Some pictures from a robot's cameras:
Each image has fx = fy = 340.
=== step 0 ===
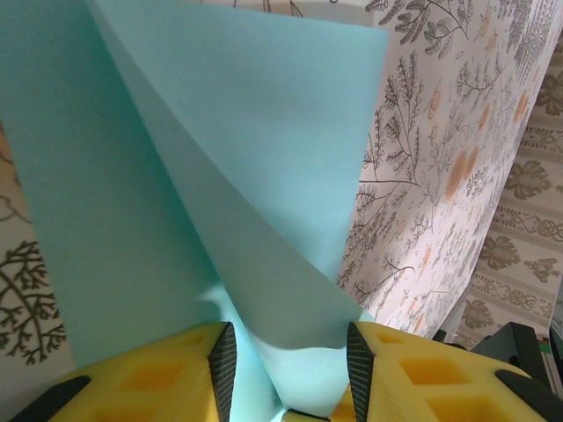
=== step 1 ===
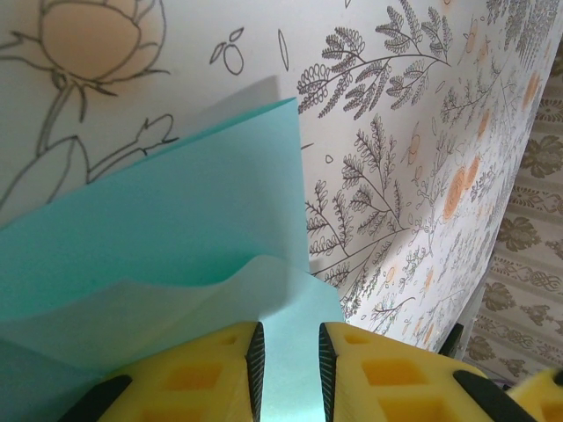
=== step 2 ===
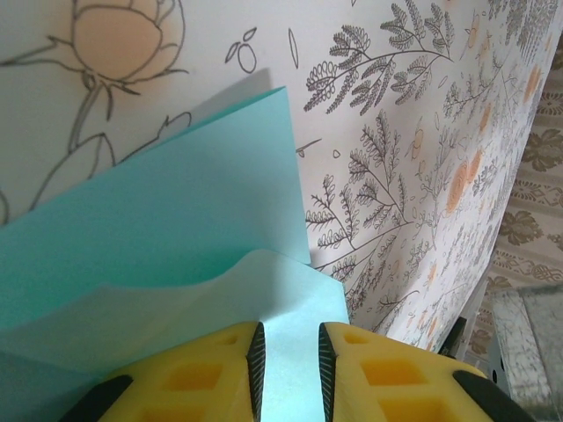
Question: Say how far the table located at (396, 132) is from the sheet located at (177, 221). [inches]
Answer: About 4 in

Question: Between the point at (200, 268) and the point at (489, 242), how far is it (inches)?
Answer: About 21 in

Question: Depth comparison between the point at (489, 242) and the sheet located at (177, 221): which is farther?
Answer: The point at (489, 242)

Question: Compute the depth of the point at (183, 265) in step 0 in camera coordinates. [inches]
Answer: About 3 in

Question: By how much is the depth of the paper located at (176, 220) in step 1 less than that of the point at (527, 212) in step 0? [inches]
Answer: 20 in

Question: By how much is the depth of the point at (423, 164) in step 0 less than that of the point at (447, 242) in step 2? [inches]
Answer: 3 in

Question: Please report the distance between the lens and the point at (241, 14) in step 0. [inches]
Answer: About 3 in

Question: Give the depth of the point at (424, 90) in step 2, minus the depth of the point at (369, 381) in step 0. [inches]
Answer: 3 in

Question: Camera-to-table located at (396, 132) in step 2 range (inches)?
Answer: About 5 in

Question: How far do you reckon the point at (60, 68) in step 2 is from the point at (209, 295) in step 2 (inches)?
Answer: About 2 in

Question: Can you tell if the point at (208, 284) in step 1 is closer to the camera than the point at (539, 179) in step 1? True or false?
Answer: True

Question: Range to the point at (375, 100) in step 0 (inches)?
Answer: About 5 in

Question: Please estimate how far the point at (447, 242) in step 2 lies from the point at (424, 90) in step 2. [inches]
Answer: About 6 in

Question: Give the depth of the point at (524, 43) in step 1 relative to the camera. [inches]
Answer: About 11 in

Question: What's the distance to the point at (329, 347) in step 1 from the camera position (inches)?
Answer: About 3 in

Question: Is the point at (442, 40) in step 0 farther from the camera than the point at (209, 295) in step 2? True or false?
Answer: True

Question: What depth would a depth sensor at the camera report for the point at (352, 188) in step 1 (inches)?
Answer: About 5 in

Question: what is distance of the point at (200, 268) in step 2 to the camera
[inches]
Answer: About 3 in

